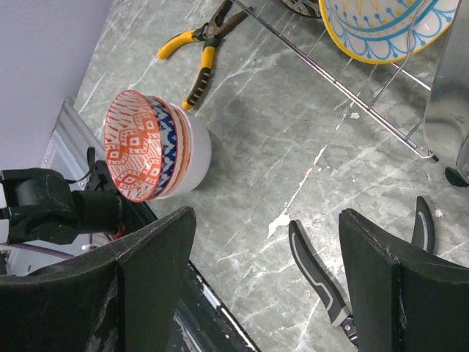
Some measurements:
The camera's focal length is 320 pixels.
**Question:** For alignment with the bowl seen at (367, 25), is a left correction of the hand required?
**Answer:** no

**Question:** How far forward, along the gripper's axis, is the bowl seen at (367, 25) from the tips of the jaws? In centimeters, please. Reply in plain English.
**Answer:** Along the tool axis, the bowl seen at (367, 25) sits beyond the tool tip by 14.3 centimetres.

